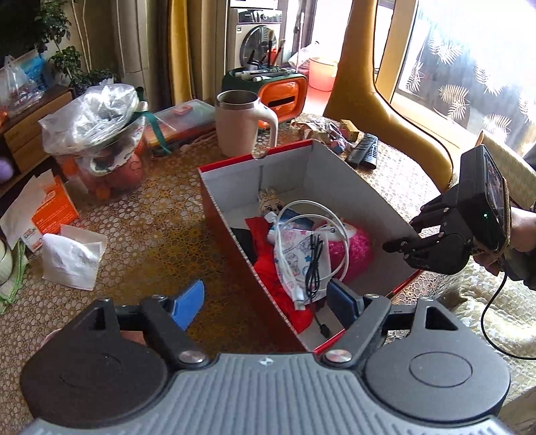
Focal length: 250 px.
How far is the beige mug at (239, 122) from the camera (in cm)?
50.4
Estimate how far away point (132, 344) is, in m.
0.058
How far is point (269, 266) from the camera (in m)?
0.315
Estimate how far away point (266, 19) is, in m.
1.614
